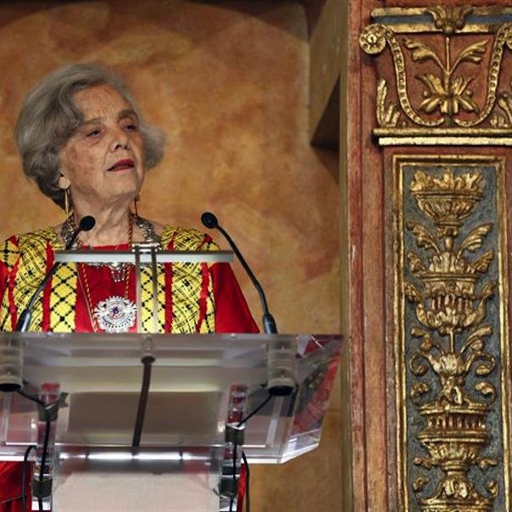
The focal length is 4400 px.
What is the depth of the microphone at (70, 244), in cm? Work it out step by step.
Opposite edges: (91, 215), (16, 331)
Physical span parallel to the image plane ≈ 33.7 cm
Span in the image = √((91 - 16)² + (331 - 215)²) = 138 px
Distance from the camera = focal length × physical span / span in the image = 4400 × 33.7 / 138 = 1074.5 cm
